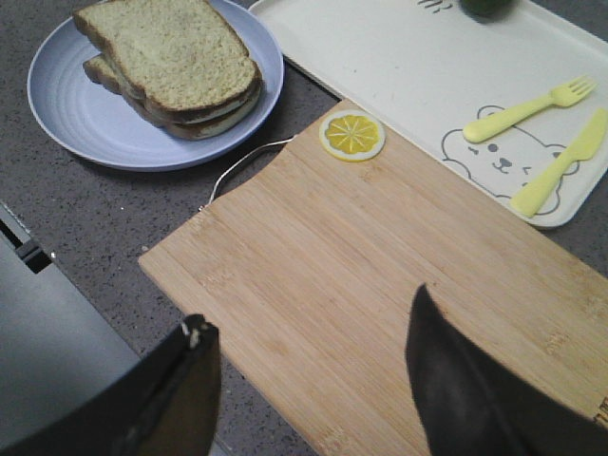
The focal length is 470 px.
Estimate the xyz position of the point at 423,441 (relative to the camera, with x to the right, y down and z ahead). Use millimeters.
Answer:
(76, 139, 293)

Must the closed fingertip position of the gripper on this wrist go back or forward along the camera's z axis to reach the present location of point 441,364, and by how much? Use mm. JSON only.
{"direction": "back", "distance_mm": 27}

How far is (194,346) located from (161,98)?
12.70 inches

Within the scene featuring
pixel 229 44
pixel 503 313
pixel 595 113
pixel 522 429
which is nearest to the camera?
pixel 522 429

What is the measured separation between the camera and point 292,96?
462 mm

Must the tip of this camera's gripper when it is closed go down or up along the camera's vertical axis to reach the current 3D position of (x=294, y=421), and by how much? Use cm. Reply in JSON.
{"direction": "down", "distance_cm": 9.7}

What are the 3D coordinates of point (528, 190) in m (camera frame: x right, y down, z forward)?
(0.197, -0.023, 0.408)

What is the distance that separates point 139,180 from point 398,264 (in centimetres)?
22.9

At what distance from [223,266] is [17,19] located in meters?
0.380

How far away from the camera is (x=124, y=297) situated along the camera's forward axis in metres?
0.348

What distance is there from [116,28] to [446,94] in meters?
0.313

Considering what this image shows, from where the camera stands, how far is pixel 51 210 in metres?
0.384

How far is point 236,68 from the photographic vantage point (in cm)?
40.5

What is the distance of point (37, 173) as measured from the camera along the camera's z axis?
402 mm

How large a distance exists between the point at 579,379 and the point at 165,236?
1.038 ft

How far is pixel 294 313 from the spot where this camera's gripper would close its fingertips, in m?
0.218

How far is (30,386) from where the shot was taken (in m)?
1.098

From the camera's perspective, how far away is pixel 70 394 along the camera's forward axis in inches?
43.02

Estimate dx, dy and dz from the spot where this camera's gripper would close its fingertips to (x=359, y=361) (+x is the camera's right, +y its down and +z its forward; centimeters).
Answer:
(3.7, 6.6, 20.0)

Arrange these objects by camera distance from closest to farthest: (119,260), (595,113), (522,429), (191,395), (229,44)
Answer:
(522,429) → (191,395) → (119,260) → (229,44) → (595,113)

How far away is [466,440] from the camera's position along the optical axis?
0.256 feet

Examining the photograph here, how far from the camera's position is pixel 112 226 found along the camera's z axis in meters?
0.379

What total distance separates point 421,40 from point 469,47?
0.052 meters

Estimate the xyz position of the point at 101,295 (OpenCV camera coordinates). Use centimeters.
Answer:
(-14.8, 5.8, 34.8)

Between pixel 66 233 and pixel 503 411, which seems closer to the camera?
pixel 503 411

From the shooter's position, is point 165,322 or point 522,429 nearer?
point 522,429

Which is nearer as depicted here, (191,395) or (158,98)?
(191,395)
